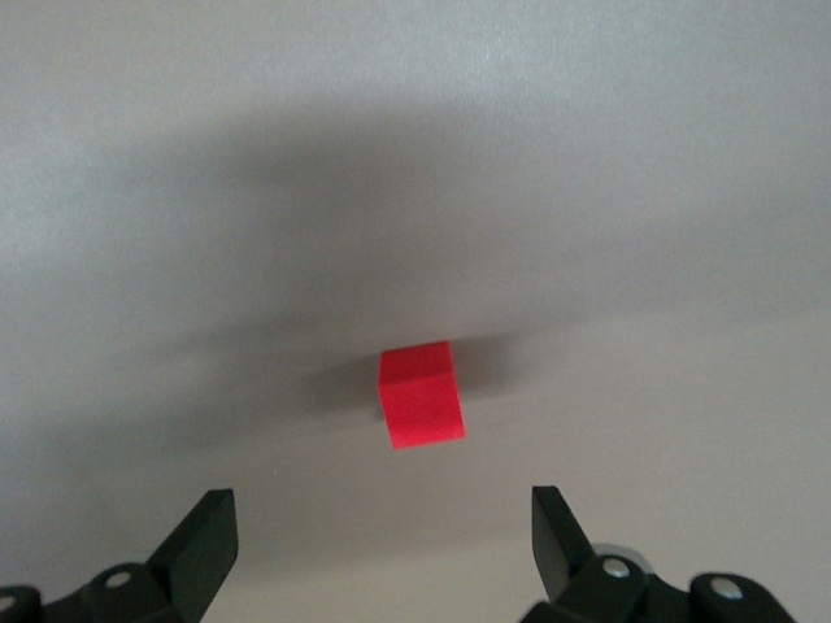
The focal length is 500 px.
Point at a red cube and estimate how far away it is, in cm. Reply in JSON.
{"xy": [422, 395], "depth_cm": 22.6}
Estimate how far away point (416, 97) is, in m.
0.21
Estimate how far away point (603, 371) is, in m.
0.26
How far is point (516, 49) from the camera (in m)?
0.20
